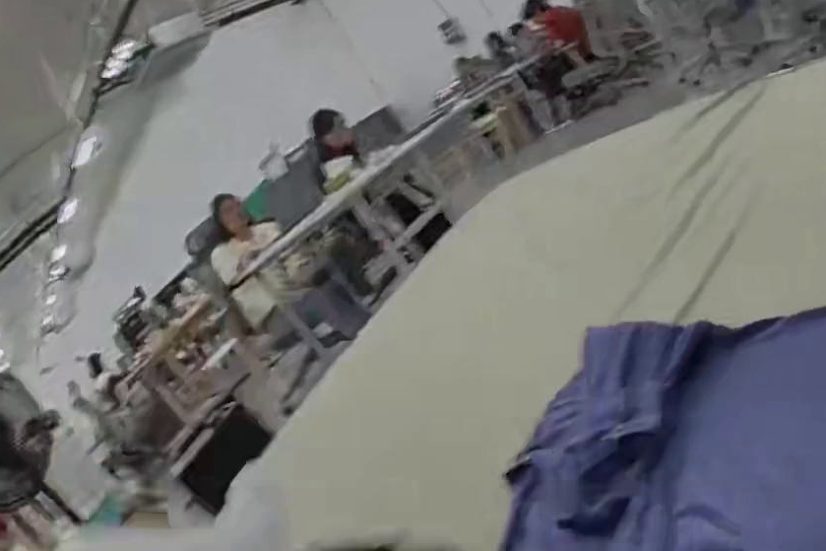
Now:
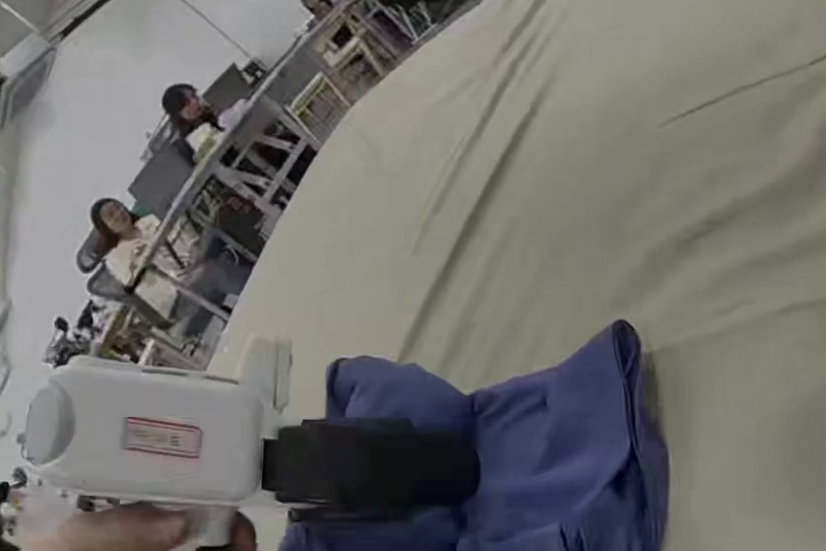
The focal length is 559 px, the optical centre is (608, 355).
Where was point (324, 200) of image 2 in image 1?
[469, 271]
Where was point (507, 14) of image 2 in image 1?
[684, 141]
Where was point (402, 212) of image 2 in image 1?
[571, 310]
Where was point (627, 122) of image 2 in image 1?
[819, 289]
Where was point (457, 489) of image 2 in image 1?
moved
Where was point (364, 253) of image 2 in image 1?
[526, 338]
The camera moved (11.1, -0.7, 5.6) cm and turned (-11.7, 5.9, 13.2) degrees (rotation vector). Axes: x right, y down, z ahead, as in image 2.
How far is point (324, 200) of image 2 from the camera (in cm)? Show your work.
In image 1: (469, 271)
Lens distortion: too large to triangulate
Depth ≈ 102.3 cm
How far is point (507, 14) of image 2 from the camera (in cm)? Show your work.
In image 1: (684, 141)
Lens distortion: too large to triangulate
Depth ≈ 94.9 cm
